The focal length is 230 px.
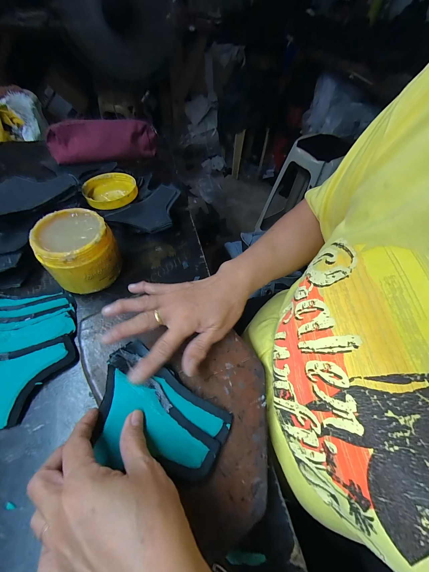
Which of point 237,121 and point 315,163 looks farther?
point 237,121

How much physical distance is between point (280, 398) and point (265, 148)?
5.987 ft

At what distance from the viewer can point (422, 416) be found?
0.129m

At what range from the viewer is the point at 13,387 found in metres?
0.257

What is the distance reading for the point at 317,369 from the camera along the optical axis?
0.194 m

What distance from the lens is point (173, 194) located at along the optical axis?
1.410ft

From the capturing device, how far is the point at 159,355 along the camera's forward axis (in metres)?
0.245

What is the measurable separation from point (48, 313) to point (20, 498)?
0.194 meters

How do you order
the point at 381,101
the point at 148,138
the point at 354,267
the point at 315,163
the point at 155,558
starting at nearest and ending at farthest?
the point at 155,558, the point at 354,267, the point at 148,138, the point at 315,163, the point at 381,101

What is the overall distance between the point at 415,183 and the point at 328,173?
3.267 feet

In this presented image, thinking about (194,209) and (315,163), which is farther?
(194,209)

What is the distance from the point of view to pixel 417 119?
6.16 inches

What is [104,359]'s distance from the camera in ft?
0.886

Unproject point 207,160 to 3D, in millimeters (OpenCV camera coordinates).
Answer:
(-52, -1008, 1844)

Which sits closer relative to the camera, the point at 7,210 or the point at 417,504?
the point at 417,504

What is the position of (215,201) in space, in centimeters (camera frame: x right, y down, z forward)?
(0.4, -59.9, 162.7)

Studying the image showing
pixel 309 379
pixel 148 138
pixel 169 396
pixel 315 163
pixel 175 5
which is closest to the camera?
pixel 309 379

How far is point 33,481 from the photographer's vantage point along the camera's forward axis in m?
0.168

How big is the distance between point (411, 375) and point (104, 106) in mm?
2278

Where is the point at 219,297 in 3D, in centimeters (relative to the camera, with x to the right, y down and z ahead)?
(0.6, 1.3, 26.5)

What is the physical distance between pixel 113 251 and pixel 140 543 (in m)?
0.292

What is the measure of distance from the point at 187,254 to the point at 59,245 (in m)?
0.185

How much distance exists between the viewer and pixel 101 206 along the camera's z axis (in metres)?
0.400
